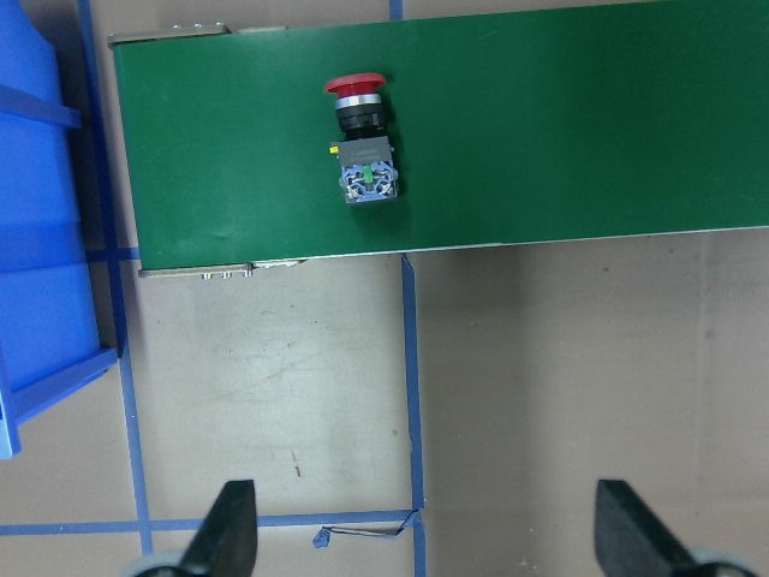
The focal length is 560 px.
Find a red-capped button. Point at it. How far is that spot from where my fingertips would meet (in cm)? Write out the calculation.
Where the fingertips would meet: pixel (430, 490), depth ≈ 16.0 cm
Red-capped button: pixel (364, 83), depth ≈ 36.1 cm
Ahead = object depth - fingertip depth = 36.1 - 16.0 = 20.1 cm
Right of the fingertips ≈ -2.7 cm
Down from the fingertips ≈ -19.2 cm
Straight-line distance = sqrt(ahead^2 + right^2 + down^2) = sqrt(20.1^2 + (-2.7)^2 + (-19.2)^2) = 27.9 cm
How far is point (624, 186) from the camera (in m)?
0.38
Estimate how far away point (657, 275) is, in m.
0.45
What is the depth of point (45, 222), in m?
0.40
